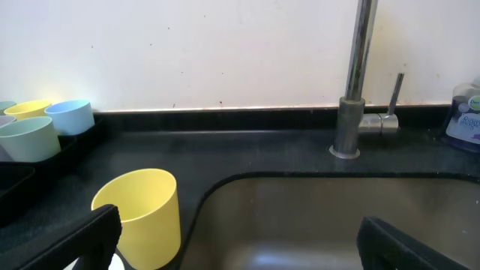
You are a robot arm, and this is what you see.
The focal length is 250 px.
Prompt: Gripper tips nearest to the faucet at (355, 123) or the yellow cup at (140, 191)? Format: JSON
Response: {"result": "yellow cup"}

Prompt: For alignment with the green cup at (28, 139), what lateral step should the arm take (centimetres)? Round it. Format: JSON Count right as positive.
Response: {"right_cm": -33}

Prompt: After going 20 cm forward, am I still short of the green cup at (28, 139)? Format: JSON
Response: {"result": true}

